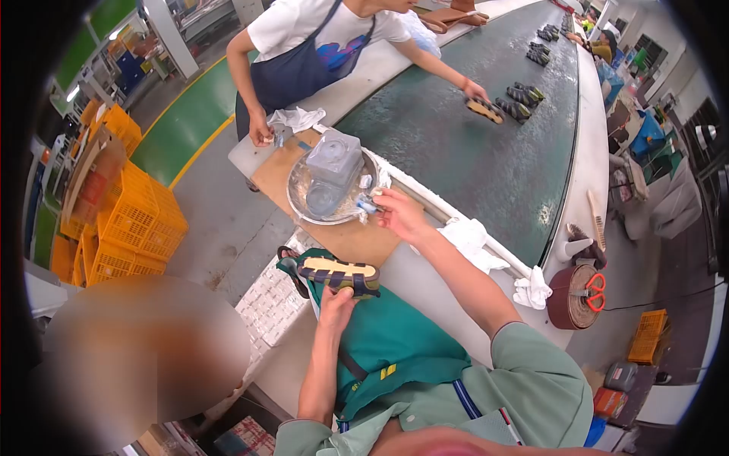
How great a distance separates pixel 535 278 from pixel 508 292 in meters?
0.090

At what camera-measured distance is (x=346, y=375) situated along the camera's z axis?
409mm

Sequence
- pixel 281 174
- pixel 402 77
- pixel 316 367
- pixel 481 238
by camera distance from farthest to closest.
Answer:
pixel 402 77 → pixel 281 174 → pixel 481 238 → pixel 316 367

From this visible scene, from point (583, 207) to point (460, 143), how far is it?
544 mm

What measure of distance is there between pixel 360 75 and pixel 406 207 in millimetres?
637

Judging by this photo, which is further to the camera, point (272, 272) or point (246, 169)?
point (272, 272)

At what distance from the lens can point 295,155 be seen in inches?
25.64

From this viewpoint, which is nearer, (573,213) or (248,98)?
(248,98)

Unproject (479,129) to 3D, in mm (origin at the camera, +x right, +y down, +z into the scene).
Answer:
(374, -358, 769)

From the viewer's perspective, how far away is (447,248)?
0.413 metres

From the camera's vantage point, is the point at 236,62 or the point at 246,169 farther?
the point at 246,169

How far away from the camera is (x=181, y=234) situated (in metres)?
1.241

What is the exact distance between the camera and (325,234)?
1.927ft

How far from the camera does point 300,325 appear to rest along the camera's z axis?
3.005 ft

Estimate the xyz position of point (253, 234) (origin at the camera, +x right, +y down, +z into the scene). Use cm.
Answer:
(-82.6, 6.4, 136.2)

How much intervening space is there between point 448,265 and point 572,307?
409mm

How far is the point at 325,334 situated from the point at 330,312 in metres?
0.047

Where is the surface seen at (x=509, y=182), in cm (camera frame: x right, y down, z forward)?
(44.7, -14.6, 71.1)

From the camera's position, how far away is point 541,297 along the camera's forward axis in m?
0.504

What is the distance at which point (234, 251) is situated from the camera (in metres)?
1.327

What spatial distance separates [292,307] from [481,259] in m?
0.790

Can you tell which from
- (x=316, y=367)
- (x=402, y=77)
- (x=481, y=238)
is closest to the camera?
(x=316, y=367)

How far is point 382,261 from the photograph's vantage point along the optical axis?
58.6 cm
